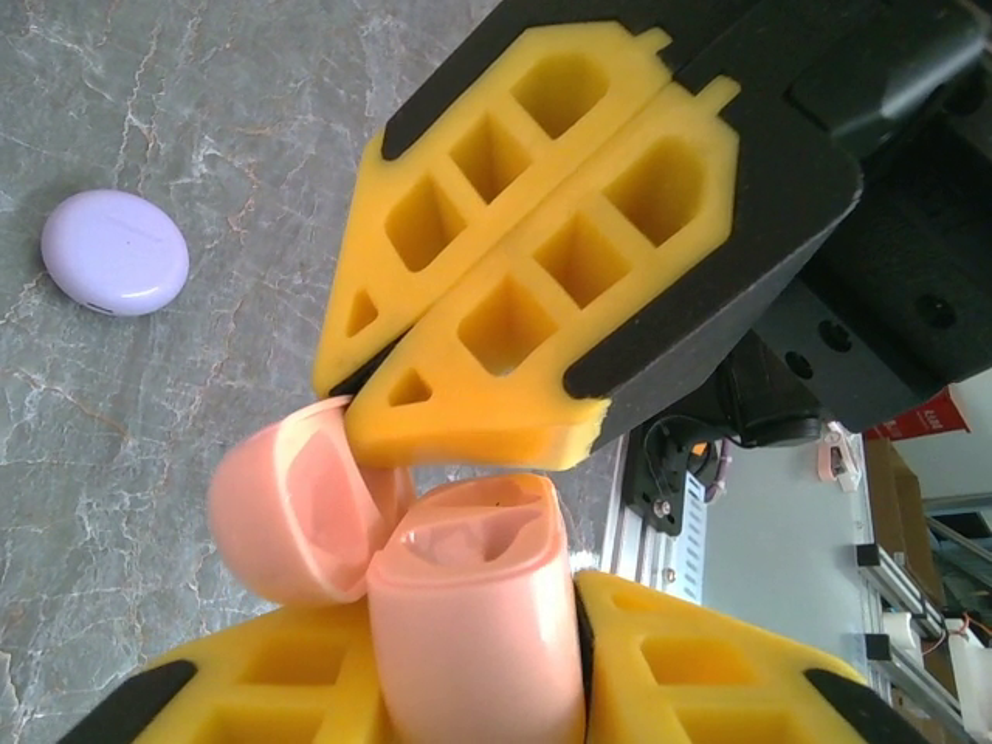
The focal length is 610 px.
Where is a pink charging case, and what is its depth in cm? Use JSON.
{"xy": [301, 518], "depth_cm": 6.3}
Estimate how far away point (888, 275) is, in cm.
9.4
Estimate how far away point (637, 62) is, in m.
0.073
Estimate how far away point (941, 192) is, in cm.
8.5
